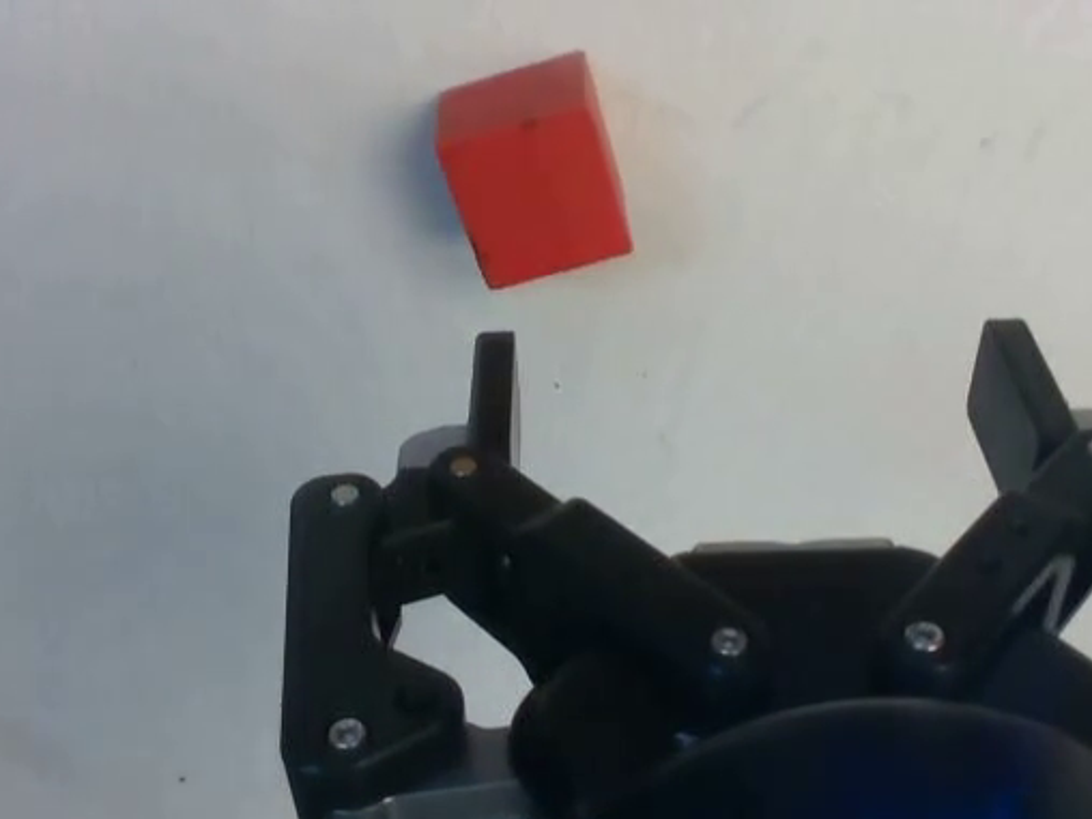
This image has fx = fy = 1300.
The red cube width?
2.0 in
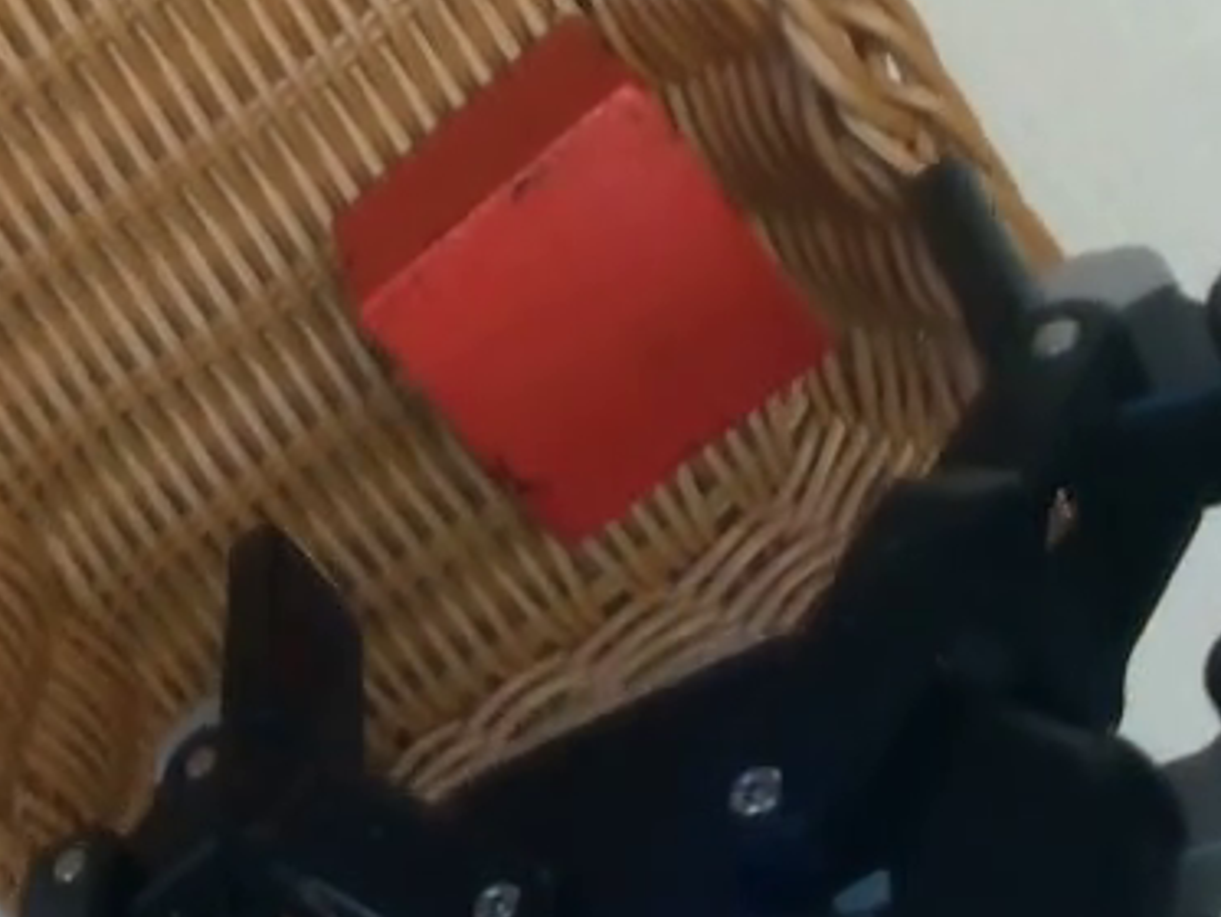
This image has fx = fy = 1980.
The cube width?
1.9 in
